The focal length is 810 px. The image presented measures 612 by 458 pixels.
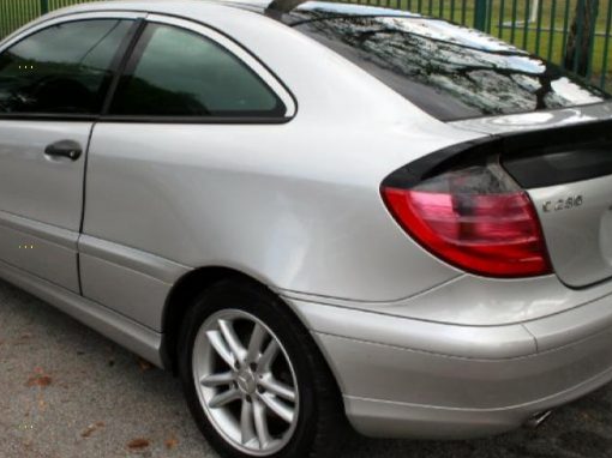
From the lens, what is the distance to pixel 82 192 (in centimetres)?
317

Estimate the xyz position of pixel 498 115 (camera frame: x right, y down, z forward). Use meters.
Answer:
(0.61, -0.36, 2.60)

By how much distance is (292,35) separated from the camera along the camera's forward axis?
282cm

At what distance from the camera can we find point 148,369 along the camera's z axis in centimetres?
358

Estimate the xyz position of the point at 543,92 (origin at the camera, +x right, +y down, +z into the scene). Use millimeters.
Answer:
(857, -494, 2962)

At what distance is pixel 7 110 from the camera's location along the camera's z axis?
367cm

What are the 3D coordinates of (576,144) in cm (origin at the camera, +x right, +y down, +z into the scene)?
(82, -26, 249)

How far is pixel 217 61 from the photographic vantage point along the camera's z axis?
2.89m

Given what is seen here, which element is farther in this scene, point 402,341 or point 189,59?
point 189,59

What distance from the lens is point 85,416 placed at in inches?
126

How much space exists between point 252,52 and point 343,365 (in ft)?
3.71

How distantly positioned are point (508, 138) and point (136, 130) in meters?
1.39

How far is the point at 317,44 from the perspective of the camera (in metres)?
2.78

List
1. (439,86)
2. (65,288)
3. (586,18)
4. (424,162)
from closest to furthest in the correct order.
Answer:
(424,162) < (439,86) < (65,288) < (586,18)

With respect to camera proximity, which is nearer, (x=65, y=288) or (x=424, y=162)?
(x=424, y=162)

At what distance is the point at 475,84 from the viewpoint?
9.33ft

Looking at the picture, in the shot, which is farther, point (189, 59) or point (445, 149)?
point (189, 59)

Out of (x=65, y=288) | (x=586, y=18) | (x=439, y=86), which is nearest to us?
(x=439, y=86)

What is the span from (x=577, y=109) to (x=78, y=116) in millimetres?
1921

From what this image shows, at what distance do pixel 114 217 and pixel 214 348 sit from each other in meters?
0.66

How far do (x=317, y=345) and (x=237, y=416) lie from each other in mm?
605

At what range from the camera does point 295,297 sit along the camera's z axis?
247cm

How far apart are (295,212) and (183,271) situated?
554mm
